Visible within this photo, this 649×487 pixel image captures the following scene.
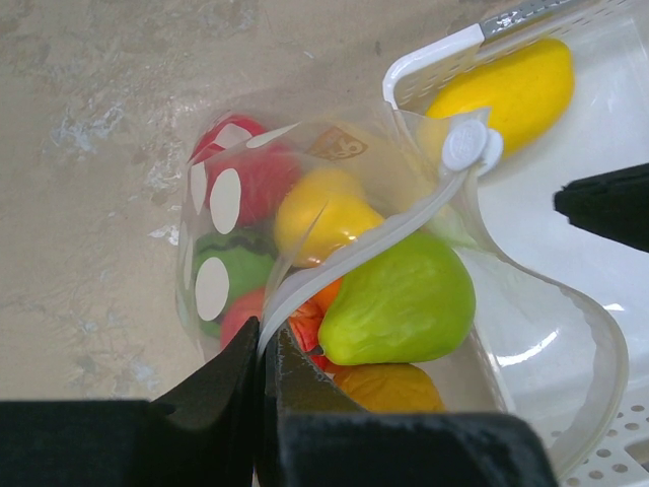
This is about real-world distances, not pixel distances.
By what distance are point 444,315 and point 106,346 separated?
28.8 cm

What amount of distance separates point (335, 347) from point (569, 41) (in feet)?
0.935

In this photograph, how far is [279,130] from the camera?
321 mm

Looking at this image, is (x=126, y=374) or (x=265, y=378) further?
(x=126, y=374)

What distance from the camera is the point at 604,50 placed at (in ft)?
1.095

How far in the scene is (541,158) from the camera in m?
0.340

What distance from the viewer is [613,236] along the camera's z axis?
0.125 m

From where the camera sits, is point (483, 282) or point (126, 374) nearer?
point (483, 282)

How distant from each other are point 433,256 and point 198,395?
0.566 feet

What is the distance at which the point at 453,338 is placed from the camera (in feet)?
0.766

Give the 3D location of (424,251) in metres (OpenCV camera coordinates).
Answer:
(0.051, 0.004, 0.229)

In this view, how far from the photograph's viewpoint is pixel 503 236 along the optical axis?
0.344 m

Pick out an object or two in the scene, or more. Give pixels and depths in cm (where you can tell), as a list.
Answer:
- zipper (362, 254)
- bag (545, 335): 34.6 cm
- tray (423, 71): 26.6 cm

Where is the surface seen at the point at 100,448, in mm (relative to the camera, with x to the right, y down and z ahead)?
(-16, 14, 29)

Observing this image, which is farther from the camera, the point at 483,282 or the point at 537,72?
the point at 483,282

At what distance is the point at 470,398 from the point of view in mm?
355

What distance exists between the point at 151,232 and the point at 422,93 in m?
0.237

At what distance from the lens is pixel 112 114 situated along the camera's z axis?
0.348 metres
